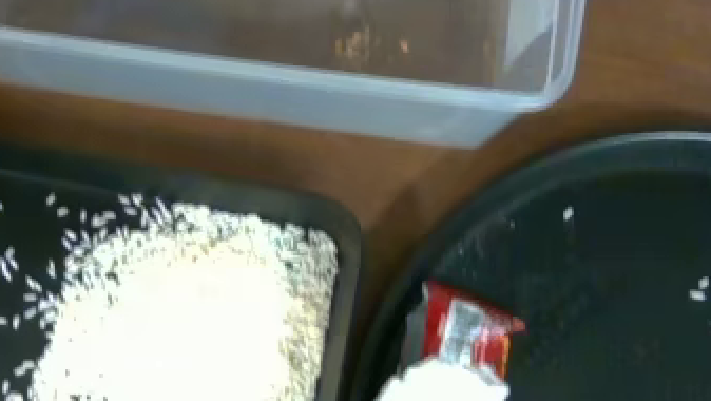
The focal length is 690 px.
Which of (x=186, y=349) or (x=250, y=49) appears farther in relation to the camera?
(x=250, y=49)

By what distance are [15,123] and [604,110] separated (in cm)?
34.4

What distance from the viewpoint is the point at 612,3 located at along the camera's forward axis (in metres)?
0.438

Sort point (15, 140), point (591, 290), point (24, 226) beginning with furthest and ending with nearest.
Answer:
point (591, 290) > point (24, 226) > point (15, 140)

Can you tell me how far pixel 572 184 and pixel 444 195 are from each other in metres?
0.070

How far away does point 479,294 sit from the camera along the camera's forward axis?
14.96 inches

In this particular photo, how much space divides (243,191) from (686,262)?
244 millimetres

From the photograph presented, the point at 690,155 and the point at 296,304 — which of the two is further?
the point at 690,155

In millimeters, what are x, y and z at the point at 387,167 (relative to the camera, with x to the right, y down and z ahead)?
(17, -19, 397)

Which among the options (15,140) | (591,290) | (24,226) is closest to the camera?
(15,140)

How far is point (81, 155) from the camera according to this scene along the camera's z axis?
1.140 feet

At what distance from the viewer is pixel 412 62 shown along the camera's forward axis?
0.412 meters

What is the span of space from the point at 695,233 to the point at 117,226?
1.045 feet

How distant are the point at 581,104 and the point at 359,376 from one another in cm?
20.5

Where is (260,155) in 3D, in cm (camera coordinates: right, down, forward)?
(-5.5, -2.6, 39.1)

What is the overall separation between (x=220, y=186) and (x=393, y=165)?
3.99 inches

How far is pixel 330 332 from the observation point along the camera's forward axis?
14.26 inches

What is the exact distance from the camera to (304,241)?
1.235 ft

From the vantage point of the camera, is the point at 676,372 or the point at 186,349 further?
the point at 676,372

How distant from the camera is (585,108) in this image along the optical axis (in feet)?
1.372

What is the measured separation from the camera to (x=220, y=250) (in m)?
0.371

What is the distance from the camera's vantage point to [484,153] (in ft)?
1.328

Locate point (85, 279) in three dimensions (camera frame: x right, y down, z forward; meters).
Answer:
(-0.148, 0.044, 0.360)
